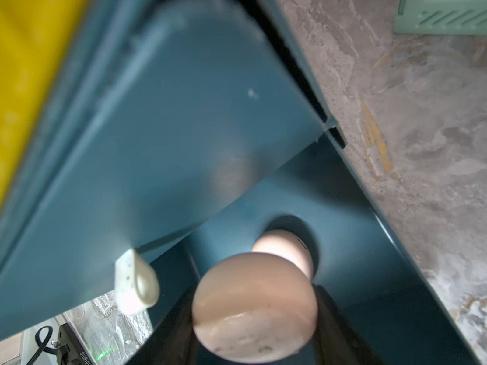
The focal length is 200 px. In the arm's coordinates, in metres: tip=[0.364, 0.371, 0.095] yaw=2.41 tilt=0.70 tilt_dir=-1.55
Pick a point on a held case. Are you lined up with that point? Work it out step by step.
Held case: at (253, 308)
Going straight down, the gripper lands at: (257, 296)
Gap right in the picture ~ 0.010 m
Gap up in the picture ~ 0.007 m, ignoring height (the point only appears below the landing spot because of the viewpoint)
Picture right, in the arm's axes = (cos(yaw), sin(yaw)) = (cos(2.41), sin(2.41)) = (-0.744, 0.668)
Picture up, in the arm's axes = (-sin(yaw), cos(yaw)) = (-0.668, -0.744)
Move = gap right * picture right + gap up * picture up = 0.010 * (-0.744, 0.668) + 0.007 * (-0.668, -0.744) = (-0.012, 0.001) m
New position = tip + move = (0.364, 0.371) + (-0.012, 0.001) = (0.352, 0.372) m
Distance to move = sqrt((-0.012)**2 + 0.001**2) = 0.012 m
Lined up (within 0.02 m)? 0.012 < 0.02, so yes
